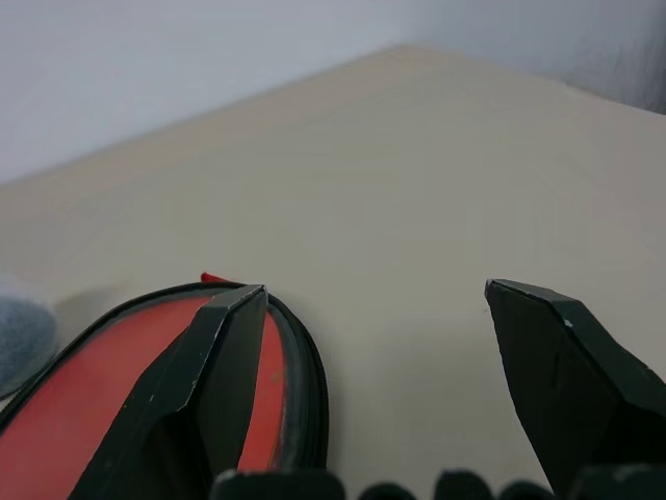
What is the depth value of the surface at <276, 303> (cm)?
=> 22.8 centimeters
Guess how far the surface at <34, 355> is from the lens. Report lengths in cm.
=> 24.5 centimeters
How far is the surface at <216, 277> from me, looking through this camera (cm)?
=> 26.9 centimeters
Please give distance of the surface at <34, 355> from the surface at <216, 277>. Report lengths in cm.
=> 11.6 centimeters
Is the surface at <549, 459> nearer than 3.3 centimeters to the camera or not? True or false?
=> false
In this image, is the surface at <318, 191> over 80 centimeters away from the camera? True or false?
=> false
